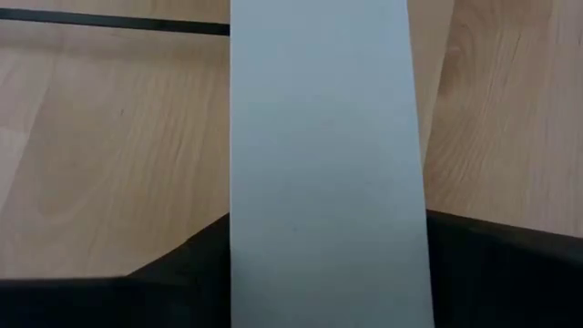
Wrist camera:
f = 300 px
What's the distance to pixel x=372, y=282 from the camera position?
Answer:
approximately 8.1 centimeters
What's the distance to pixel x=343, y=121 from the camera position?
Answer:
approximately 8.6 centimeters
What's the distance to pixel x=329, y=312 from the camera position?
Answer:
approximately 7.8 centimeters
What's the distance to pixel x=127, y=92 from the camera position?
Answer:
approximately 12.7 centimeters
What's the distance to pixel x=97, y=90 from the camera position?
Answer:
approximately 12.7 centimeters
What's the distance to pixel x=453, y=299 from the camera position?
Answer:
approximately 7.6 centimeters
